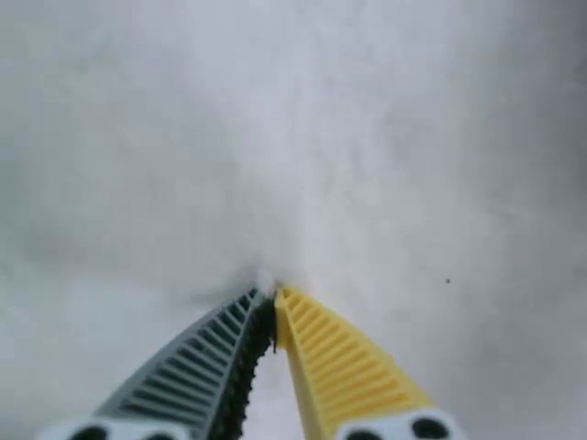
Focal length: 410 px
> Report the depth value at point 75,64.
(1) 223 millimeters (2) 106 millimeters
(2)
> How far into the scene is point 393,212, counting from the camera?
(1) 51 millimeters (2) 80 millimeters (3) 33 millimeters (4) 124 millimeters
(4)
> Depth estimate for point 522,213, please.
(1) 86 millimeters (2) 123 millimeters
(2)
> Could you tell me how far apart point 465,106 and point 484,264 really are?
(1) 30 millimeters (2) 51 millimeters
(2)
